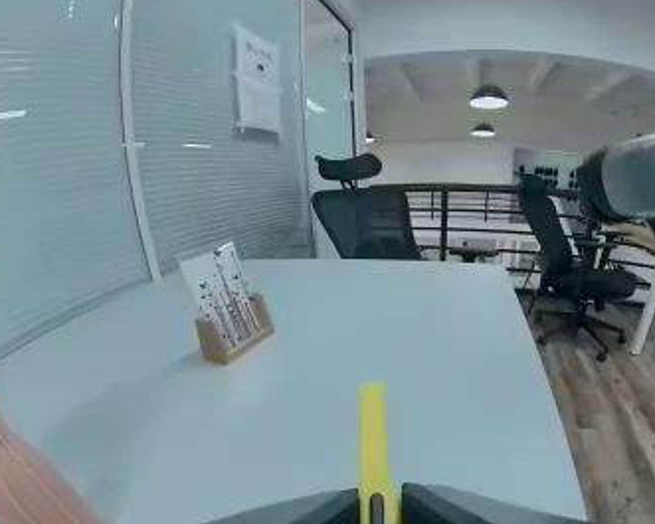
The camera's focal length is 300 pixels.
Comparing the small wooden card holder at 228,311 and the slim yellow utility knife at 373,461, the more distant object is the small wooden card holder.
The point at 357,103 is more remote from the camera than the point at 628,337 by 45 inches.
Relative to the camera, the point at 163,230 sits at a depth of 39 inches.
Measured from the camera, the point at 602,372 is 46 inches away.
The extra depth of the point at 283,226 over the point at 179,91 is 25 inches.
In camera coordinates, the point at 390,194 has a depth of 60 inches.
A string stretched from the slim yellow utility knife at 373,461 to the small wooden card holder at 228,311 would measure 13 inches.
